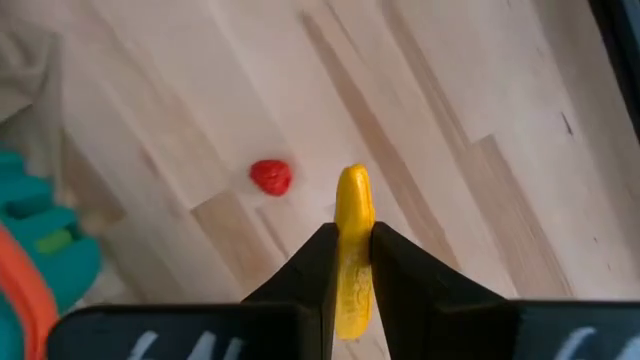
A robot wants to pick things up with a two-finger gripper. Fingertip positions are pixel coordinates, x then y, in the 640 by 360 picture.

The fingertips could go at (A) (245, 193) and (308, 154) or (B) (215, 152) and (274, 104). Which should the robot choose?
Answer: A

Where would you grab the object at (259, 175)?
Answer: [[270, 203], [274, 142]]

